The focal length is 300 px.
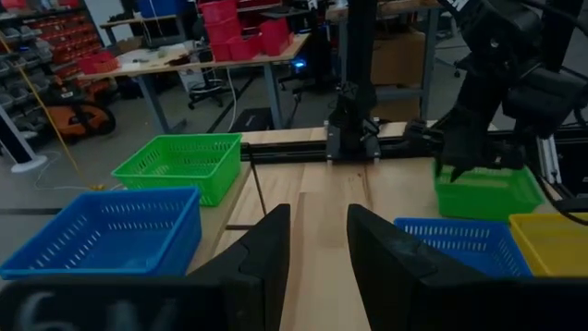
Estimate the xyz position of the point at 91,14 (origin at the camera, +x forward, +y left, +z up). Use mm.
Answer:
(4358, 2942, 2203)

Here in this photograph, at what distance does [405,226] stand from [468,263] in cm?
10.5

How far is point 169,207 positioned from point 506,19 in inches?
17.96

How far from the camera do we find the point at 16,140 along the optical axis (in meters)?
2.861

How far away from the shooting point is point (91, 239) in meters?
0.343

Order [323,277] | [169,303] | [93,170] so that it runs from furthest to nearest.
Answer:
[93,170]
[323,277]
[169,303]

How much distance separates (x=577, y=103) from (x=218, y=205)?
46.5 cm

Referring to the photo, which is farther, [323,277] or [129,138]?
[129,138]

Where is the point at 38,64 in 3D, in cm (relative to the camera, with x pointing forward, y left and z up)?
(340.1, 290.6, 115.1)

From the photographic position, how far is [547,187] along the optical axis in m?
0.554

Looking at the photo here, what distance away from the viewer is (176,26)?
4.247 metres

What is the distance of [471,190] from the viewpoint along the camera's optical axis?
47.4 centimetres

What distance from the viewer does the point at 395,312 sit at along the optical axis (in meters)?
0.069

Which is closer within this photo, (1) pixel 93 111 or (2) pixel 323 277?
(2) pixel 323 277

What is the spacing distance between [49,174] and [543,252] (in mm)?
3441

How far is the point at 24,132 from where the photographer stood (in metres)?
3.137

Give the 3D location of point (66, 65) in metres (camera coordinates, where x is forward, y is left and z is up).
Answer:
(3.672, 2.800, 1.233)

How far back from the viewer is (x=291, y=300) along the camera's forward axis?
0.431 metres

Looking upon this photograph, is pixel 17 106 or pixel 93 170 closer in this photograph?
pixel 93 170

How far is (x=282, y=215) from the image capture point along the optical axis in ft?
0.307

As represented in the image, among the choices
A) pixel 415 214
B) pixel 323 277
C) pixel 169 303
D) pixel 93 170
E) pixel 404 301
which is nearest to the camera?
pixel 169 303

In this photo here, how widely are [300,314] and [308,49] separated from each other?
10.779 ft

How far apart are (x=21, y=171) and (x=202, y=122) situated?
5.657 ft
